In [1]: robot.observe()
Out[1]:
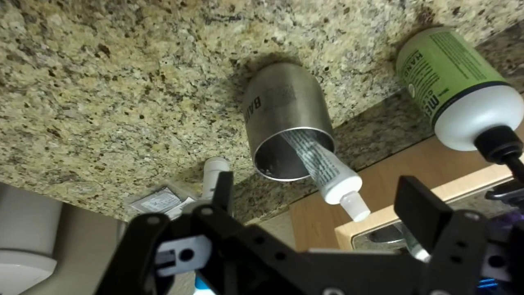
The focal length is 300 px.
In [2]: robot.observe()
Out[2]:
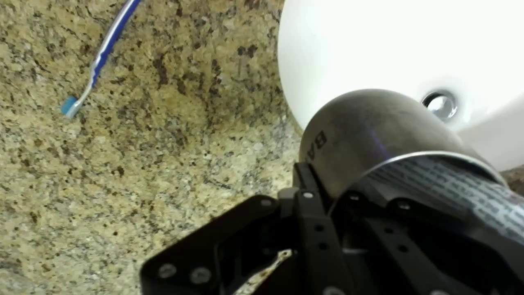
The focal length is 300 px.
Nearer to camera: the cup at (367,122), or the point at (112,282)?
Closer: the cup at (367,122)
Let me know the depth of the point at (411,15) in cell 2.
Estimated at 302 millimetres.
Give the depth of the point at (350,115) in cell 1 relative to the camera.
402 millimetres from the camera.
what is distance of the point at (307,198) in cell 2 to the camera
Looks like 125 millimetres.
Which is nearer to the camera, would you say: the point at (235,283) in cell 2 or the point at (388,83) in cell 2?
The point at (235,283) in cell 2.
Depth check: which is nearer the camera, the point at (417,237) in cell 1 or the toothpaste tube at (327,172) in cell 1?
The nearer one is the point at (417,237) in cell 1.
